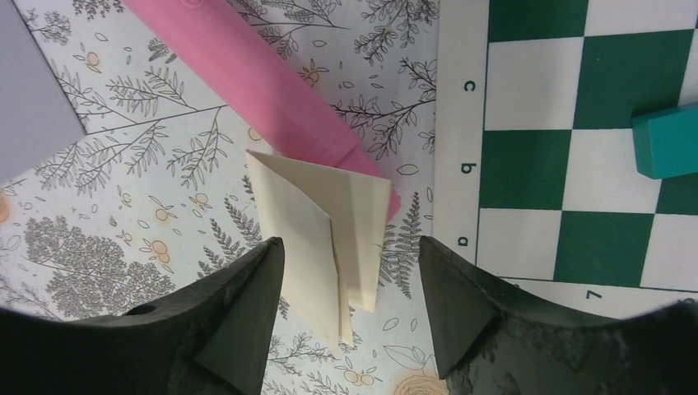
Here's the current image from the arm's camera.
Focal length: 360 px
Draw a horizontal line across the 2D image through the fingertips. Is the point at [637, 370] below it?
Yes.
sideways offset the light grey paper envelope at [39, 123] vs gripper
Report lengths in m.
Left 0.199 m.
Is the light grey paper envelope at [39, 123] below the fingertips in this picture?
No.
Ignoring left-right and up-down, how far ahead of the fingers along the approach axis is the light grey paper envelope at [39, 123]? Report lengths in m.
Approximately 0.101 m.
